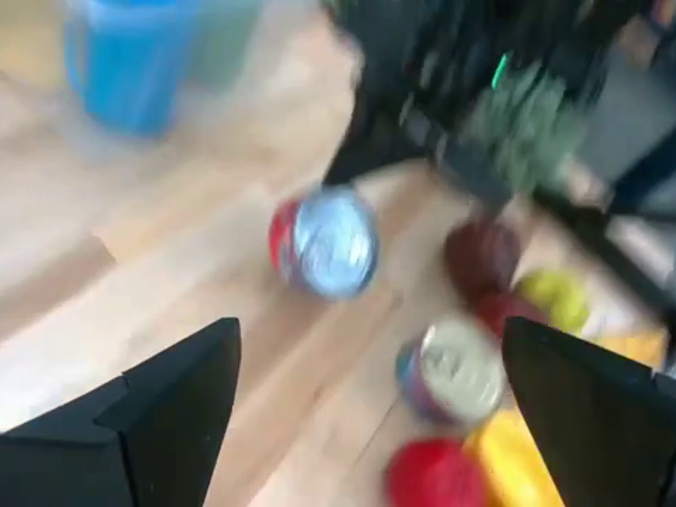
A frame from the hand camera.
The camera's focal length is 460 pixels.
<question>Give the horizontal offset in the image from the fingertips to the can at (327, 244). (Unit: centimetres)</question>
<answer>1.8 to the left</answer>
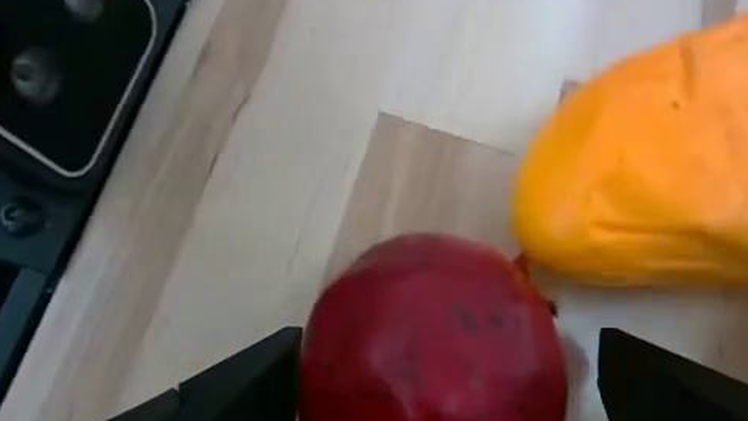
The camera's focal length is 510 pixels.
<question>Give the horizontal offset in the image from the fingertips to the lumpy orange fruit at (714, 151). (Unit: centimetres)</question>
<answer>4.1 to the right</answer>
